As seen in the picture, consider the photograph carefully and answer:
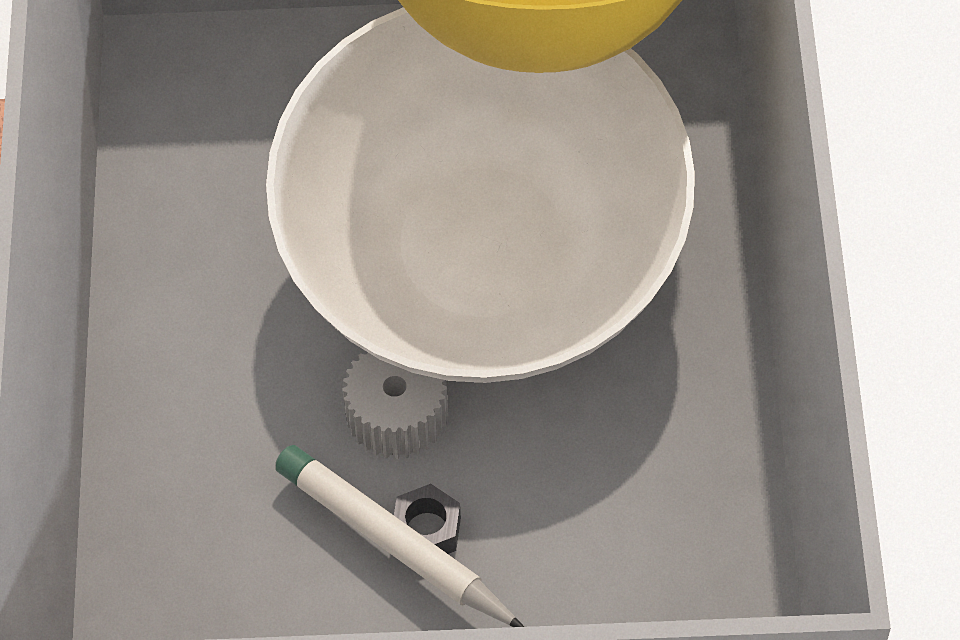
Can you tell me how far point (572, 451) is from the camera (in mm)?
1060

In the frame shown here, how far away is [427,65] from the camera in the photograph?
108.9 cm

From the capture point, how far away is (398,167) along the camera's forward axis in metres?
1.098

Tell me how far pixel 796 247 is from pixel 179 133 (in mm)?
303

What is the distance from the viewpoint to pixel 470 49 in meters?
0.992

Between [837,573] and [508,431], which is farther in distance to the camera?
[508,431]

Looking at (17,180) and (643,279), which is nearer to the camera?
(17,180)

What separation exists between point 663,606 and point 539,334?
12.5 cm

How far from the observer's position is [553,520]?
104.3 centimetres

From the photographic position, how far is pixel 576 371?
3.541 feet

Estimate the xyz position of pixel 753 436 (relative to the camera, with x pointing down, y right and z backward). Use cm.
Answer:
(4.8, 11.2, -106.2)

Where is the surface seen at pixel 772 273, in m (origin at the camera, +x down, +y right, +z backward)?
(-0.019, 0.122, -1.073)

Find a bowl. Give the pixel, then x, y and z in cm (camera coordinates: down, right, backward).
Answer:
(477,202), at (-5.0, -0.1, -109.6)

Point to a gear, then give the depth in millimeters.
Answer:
(393,407), 1045 millimeters

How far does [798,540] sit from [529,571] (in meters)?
0.108

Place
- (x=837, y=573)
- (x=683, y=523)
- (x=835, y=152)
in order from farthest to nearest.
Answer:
(x=835, y=152) → (x=683, y=523) → (x=837, y=573)

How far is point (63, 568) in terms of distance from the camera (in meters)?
1.005

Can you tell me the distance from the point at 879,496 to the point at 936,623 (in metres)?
0.059

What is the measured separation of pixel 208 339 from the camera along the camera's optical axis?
3.578 ft
